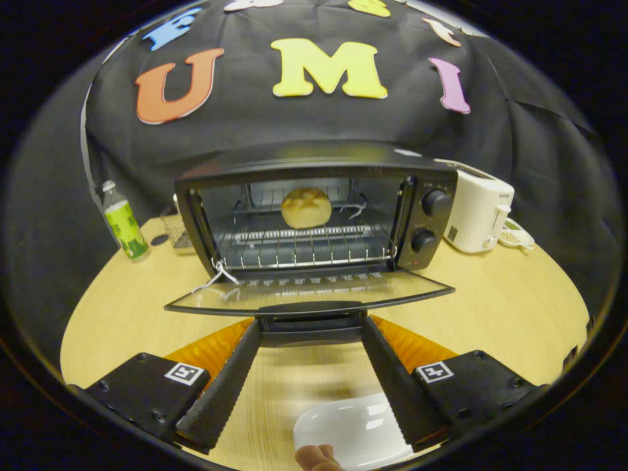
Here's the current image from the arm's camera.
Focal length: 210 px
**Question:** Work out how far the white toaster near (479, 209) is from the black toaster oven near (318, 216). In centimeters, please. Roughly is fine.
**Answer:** 29cm

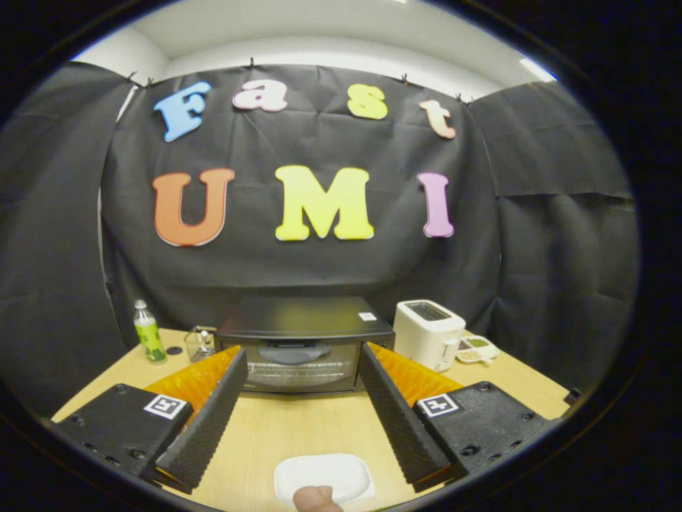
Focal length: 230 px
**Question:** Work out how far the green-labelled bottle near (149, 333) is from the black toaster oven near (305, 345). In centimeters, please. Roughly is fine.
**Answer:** 40cm

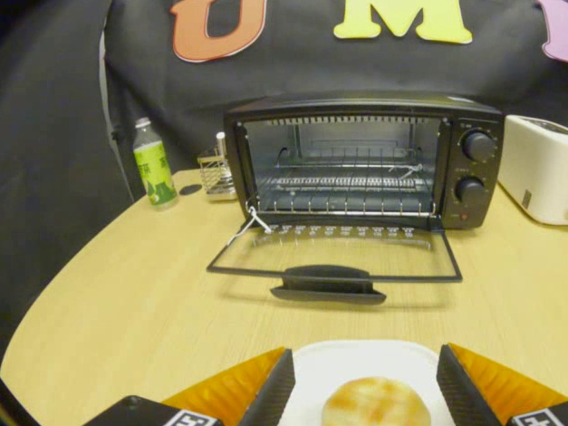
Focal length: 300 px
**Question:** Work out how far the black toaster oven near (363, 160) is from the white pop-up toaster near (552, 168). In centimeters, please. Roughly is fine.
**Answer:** 33cm

